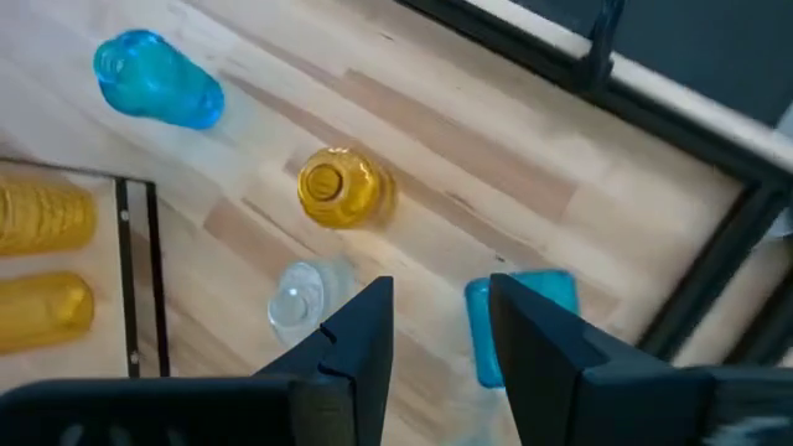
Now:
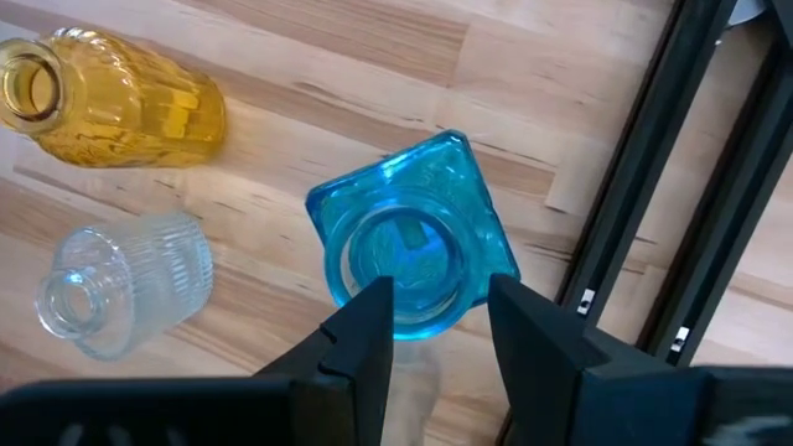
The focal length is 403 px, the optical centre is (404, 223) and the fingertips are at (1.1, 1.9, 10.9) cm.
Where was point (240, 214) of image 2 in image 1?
[383, 270]
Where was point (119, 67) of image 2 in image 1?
[368, 176]
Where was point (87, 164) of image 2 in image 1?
[323, 224]
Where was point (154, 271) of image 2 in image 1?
[332, 297]
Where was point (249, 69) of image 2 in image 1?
[420, 176]
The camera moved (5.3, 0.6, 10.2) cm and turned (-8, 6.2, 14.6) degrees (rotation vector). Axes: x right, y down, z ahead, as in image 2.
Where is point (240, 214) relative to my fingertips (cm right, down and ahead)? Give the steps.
In image 1: (383, 270)
Lens distortion: small
Corrected for the turn = (383, 270) rotated by (8, -6.2, -14.6) degrees = (345, 224)
Disparity in x = 345 - 240 = 105 px
Pixels from centre = 345 - 404 = -59 px
Depth = (focal length · move right - pixels from centre · move ahead) / disparity = (403 · 5.3 - (-59) · 10.2) / 105 = (2135.9 - (-601.8)) / 105 = 2737.7 / 105 = 26.1 cm
Right of the camera = (x - centre x) · depth / focal length = (240 - 404) · 26.1 / 403 = -10.6 cm
Down from the camera = (y - centre y) · depth / focal length = (214 - 223) · 26.1 / 403 = -0.6 cm
From the fingertips = (right, down, depth) - fingertips = (-10.6, -0.6, 26.1) - (1.1, 1.9, 10.9) = (-11.7, -2.5, 15.2) cm
Between the fingers? no
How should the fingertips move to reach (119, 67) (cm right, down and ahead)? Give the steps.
In image 1: (368, 176)
Lens distortion: small
Corrected for the turn = (368, 176) rotated by (8, -6.2, -14.6) degrees = (304, 134)
Disparity in x = 304 - 119 = 185 px
Pixels from centre = 304 - 404 = -100 px
Depth = (focal length · move right - pixels from centre · move ahead) / disparity = (403 · 5.3 - (-100) · 10.2) / 185 = (2135.9 - (-1020)) / 185 = 3155.9 / 185 = 17.1 cm
Right of the camera ≈ -12.3 cm
Down from the camera ≈ -6.7 cm
From the fingertips = (right, down, depth) - fingertips = (-12.3, -6.7, 17.1) - (1.1, 1.9, 10.9) = (-13.4, -8.6, 6.2) cm
Between the fingers? no
